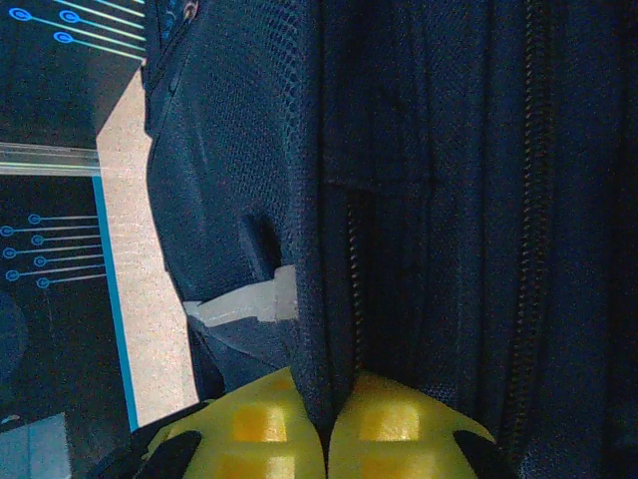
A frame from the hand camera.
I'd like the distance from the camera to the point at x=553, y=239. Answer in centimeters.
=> 8.8 cm
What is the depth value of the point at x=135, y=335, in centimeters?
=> 59.5 cm
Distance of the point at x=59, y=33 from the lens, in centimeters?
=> 41.8 cm
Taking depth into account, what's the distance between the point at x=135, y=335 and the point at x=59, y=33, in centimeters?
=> 40.9 cm
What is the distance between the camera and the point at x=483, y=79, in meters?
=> 0.086 m
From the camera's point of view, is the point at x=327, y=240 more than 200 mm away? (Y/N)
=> N
